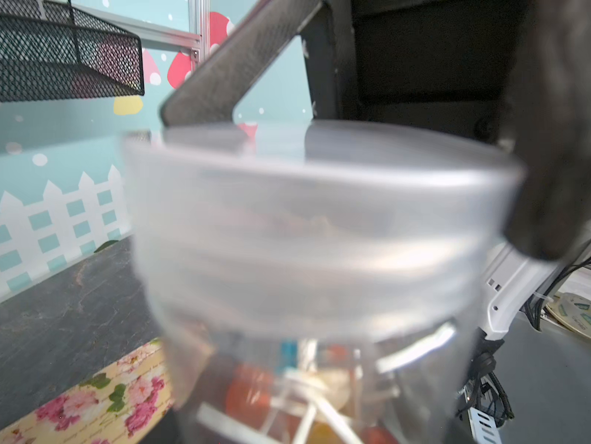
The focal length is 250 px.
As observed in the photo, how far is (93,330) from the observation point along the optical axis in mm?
433

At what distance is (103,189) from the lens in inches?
23.58

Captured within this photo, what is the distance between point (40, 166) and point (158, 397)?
446 mm

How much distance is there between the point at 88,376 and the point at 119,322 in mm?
88

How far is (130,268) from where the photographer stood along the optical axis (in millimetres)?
558

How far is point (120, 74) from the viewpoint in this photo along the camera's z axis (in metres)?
0.42

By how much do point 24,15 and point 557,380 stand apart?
106.6 cm

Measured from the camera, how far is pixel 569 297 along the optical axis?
0.64 metres

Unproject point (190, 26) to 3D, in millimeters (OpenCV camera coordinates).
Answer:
(-282, -496, 669)

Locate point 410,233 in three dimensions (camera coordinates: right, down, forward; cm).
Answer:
(2.6, 0.2, 5.5)

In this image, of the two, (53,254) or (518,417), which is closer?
(518,417)

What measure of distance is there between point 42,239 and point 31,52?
1.060ft

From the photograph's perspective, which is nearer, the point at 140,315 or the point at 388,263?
the point at 388,263

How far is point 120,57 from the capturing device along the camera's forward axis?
16.18 inches

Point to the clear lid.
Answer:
(317, 184)

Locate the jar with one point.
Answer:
[427, 365]

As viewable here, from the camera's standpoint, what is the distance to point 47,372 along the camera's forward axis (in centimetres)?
37.7

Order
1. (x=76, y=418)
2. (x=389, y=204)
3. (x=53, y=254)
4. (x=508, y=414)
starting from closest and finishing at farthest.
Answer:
(x=389, y=204)
(x=76, y=418)
(x=508, y=414)
(x=53, y=254)

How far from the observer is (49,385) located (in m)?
0.36
